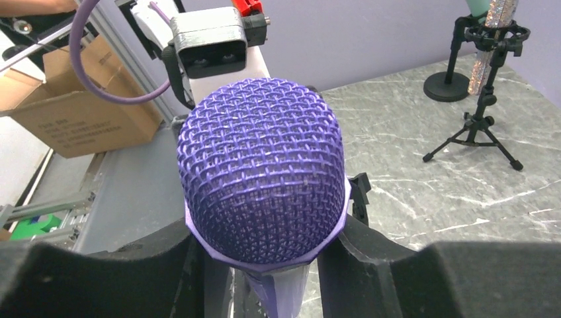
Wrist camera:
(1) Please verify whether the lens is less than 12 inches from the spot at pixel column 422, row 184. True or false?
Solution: false
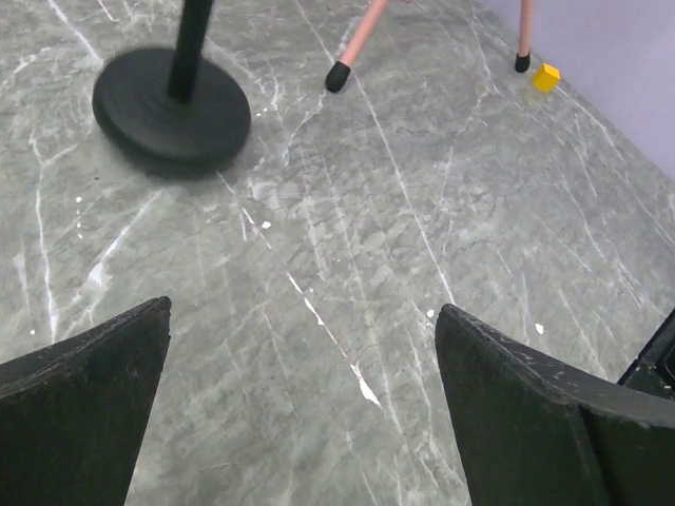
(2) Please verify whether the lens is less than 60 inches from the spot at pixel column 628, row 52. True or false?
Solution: true
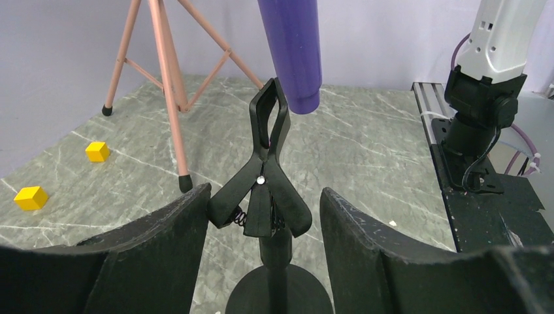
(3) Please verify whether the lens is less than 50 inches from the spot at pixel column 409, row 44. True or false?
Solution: true
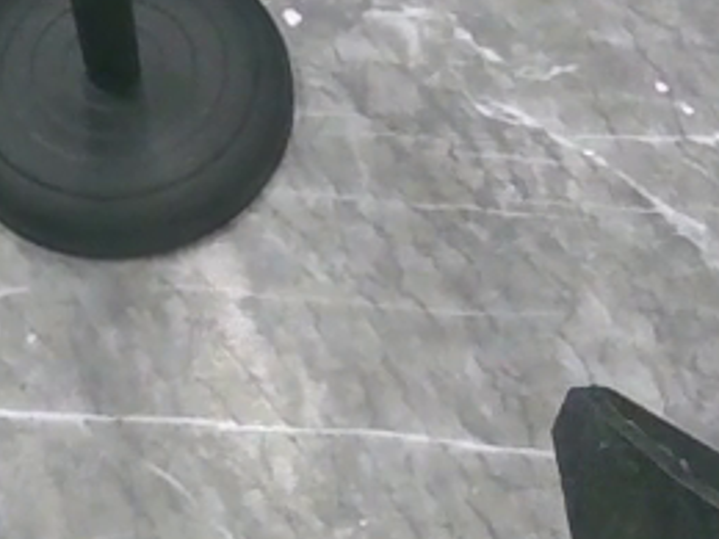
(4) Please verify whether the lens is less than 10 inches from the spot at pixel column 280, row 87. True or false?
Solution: false
